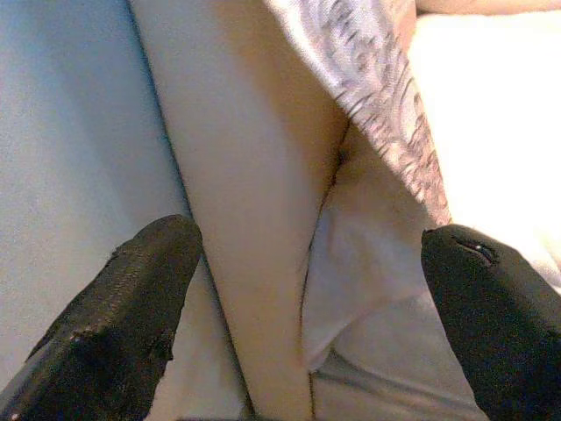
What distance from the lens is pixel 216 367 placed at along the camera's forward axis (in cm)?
52.5

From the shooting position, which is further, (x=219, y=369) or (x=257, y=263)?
(x=219, y=369)

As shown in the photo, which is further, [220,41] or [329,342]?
[329,342]

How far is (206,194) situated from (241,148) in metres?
0.07

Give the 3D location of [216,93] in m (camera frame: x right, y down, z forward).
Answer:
(-0.053, -0.093, 0.281)

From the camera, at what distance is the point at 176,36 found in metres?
0.26

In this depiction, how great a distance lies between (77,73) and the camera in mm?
252

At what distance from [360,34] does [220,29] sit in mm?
94

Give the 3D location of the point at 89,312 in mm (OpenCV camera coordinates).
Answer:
(-34, 18, 62)

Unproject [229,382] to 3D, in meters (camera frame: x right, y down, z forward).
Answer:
(-0.089, 0.279, 0.581)

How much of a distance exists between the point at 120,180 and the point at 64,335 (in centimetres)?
27.2

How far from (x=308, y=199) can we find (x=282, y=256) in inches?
2.98

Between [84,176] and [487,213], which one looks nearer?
[84,176]

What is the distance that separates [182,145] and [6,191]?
0.14 m

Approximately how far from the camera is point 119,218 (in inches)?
12.26

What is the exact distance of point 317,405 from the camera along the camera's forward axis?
61.4cm

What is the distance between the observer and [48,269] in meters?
0.26

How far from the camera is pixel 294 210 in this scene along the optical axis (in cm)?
35.7

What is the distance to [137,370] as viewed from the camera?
6.7 centimetres

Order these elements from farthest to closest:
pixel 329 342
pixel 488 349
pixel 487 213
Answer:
pixel 329 342
pixel 487 213
pixel 488 349

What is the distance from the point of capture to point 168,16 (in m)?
0.25

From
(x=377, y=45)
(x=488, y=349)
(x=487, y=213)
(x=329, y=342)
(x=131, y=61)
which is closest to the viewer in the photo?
(x=488, y=349)

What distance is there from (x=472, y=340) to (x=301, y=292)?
0.36 metres
